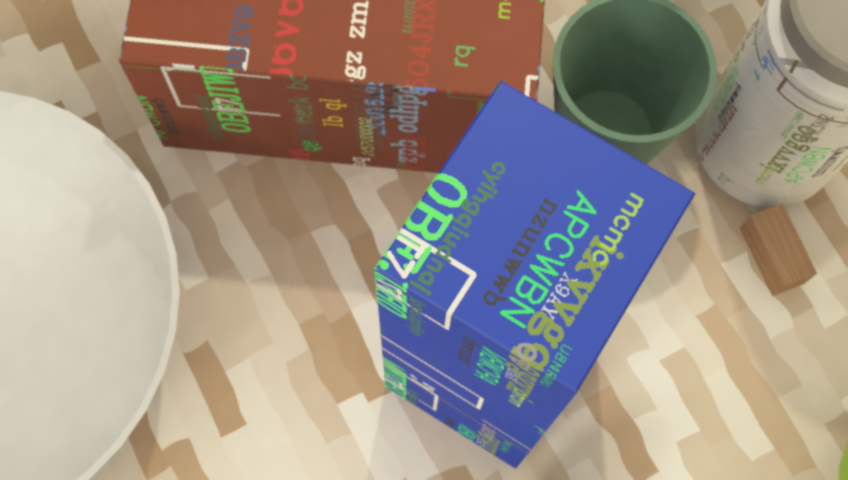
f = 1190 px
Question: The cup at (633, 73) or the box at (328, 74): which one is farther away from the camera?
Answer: cup

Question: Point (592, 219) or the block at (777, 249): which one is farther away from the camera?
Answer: block at (777, 249)

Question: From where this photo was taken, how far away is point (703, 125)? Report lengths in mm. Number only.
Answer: 550

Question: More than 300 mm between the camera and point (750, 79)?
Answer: yes

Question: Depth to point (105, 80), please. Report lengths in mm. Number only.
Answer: 575

